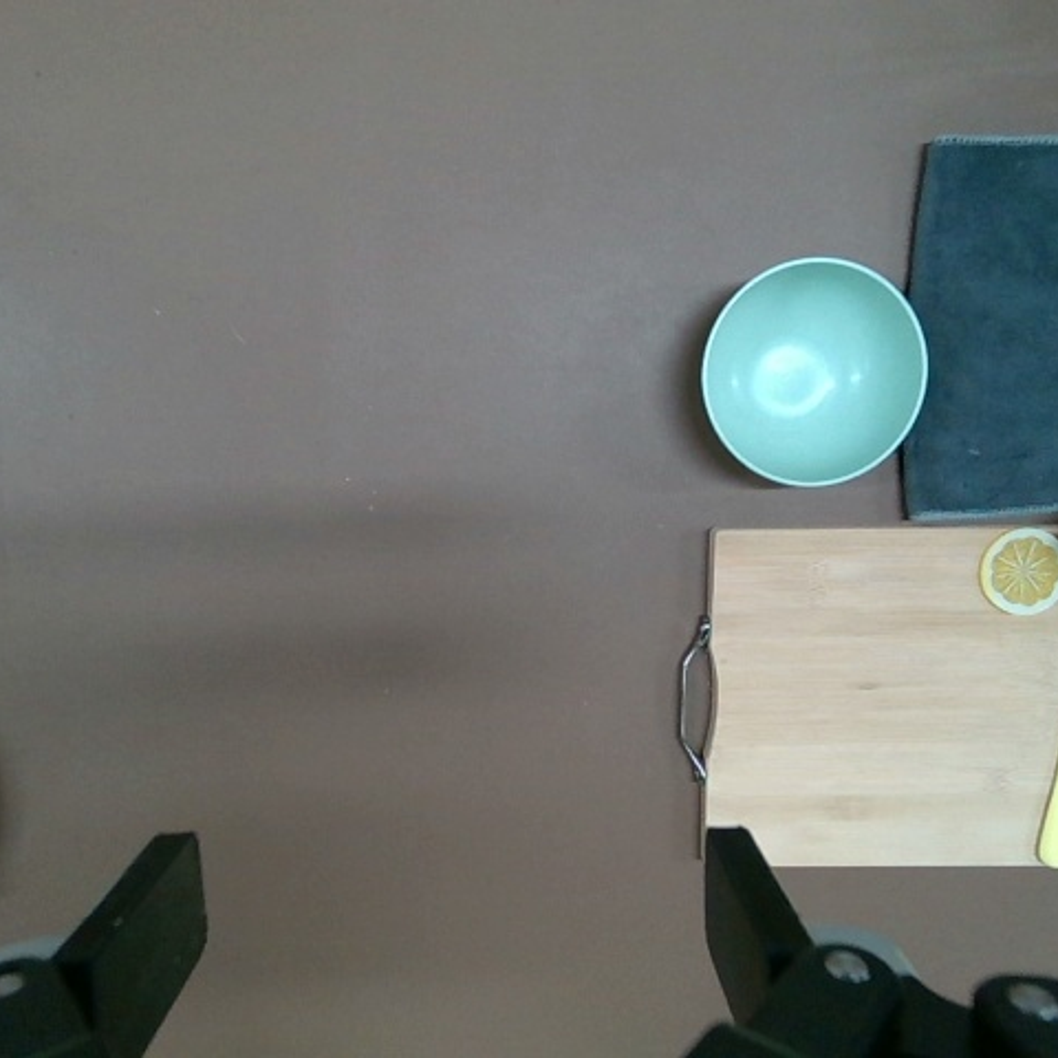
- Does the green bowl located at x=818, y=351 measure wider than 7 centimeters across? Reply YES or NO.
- YES
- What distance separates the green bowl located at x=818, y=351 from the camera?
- 54.1 centimeters
